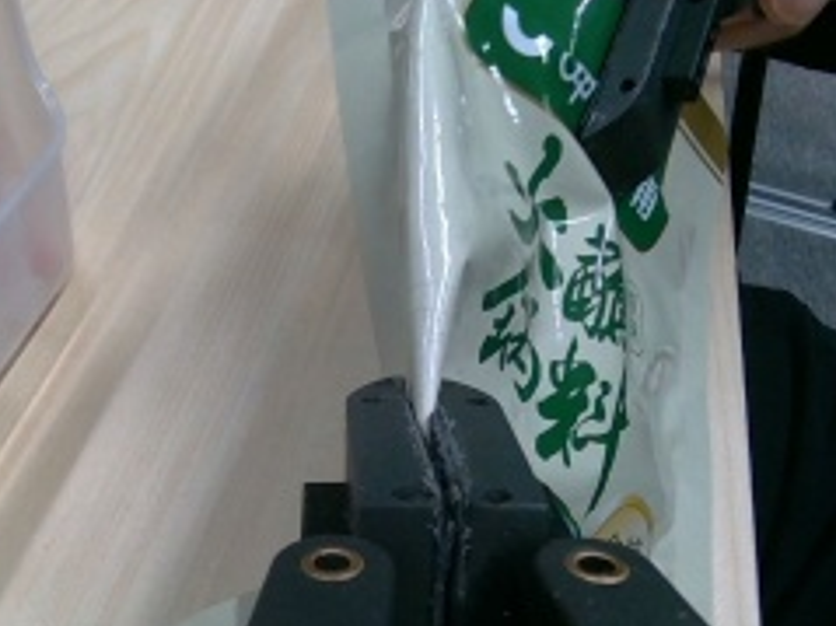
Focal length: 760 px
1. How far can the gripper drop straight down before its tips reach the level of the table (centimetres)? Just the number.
7.7
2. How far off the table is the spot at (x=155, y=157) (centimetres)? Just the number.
0.0
